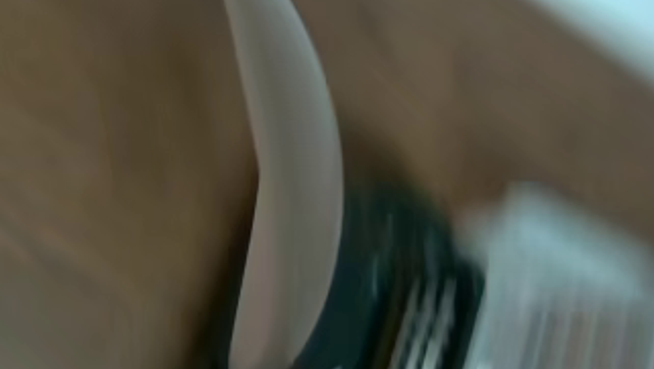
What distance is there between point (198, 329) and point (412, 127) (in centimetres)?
20.5

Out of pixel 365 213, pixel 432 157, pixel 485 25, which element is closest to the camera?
pixel 365 213

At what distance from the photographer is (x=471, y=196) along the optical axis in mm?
492

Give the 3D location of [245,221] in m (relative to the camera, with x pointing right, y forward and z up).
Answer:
(-0.052, 0.408, -0.023)

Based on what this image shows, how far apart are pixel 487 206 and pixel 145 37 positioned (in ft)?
0.886

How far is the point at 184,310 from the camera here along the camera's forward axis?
38.2 cm

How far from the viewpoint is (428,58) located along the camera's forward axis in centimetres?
49.2

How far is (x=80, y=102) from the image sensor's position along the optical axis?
0.369 meters

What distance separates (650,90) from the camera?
59.7 cm

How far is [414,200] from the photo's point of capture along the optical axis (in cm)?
46.8

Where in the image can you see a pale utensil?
(280, 178)

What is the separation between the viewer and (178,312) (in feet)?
1.248

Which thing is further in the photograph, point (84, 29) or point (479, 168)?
point (479, 168)

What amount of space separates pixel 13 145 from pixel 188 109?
4.16 inches

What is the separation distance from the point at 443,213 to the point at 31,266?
0.275 meters

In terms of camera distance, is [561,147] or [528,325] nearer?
[528,325]

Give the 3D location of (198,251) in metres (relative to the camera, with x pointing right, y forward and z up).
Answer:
(-0.078, 0.391, -0.040)

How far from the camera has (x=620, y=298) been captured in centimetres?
45.0
